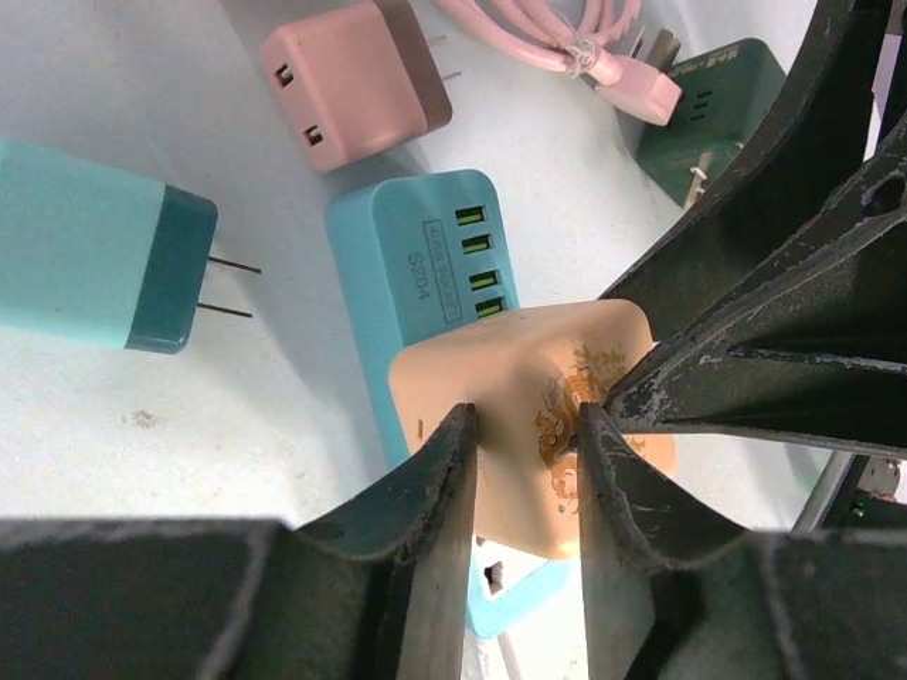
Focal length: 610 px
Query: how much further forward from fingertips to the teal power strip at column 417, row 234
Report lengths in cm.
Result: ~6.4 cm.
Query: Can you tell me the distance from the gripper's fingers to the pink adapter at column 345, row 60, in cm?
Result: ~11.5 cm.
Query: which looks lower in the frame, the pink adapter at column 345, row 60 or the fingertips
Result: The fingertips.
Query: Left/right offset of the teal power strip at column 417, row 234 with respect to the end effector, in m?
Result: 0.034 m to the left.
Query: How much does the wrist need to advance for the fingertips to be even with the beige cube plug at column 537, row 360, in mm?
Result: ~7 mm.
